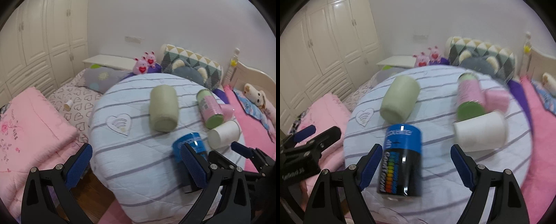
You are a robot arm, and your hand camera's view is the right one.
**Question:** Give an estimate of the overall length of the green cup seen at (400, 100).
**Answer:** Roughly 0.121 m

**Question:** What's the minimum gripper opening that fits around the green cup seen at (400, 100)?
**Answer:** Roughly 0.072 m

